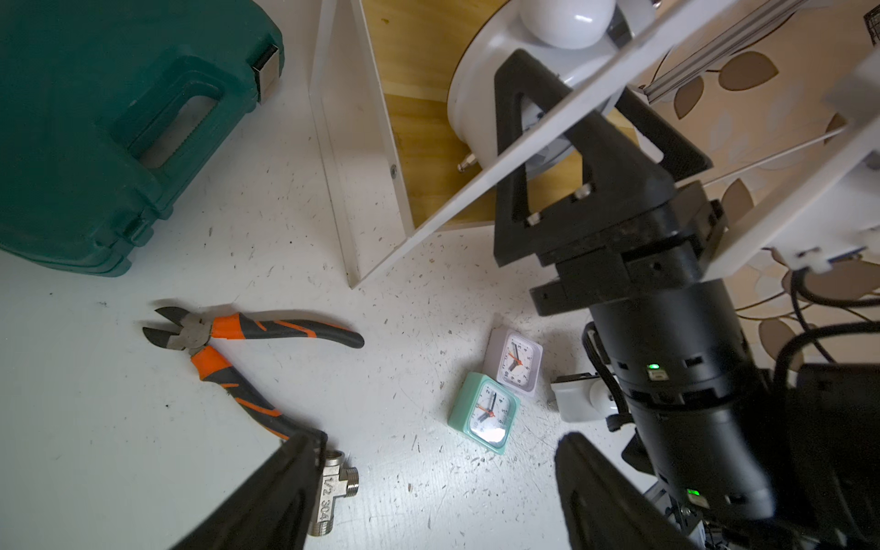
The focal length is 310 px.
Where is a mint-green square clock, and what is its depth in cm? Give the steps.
Position in the image: (487, 405)
Endpoints: (456, 397), (512, 424)
Size in pixels = √((512 - 456)² + (424 - 397)²) = 62 px
Actual size ≈ 6.6 cm
Depth = focal length × actual size / size in pixels = 310 × 6.6 / 62 = 33.0 cm
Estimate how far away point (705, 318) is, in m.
0.129
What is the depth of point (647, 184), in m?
0.105
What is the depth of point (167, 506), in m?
0.212
